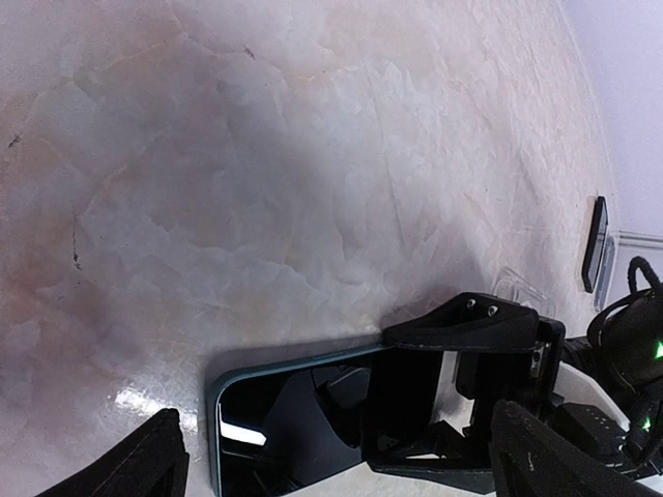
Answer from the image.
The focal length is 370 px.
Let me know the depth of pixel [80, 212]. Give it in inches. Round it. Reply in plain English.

Relative to the camera, pixel [80, 212] sits at a depth of 4 in.

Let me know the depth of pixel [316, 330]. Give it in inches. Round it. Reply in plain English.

Relative to the camera, pixel [316, 330] sits at a depth of 6 in.

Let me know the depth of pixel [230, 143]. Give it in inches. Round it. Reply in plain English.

Relative to the camera, pixel [230, 143] sits at a depth of 5 in.

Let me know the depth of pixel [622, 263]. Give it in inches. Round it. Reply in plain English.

Relative to the camera, pixel [622, 263] sits at a depth of 29 in.

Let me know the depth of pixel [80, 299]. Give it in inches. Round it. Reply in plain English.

Relative to the camera, pixel [80, 299] sits at a depth of 4 in.

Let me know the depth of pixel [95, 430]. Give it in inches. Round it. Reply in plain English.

Relative to the camera, pixel [95, 430] sits at a depth of 4 in.

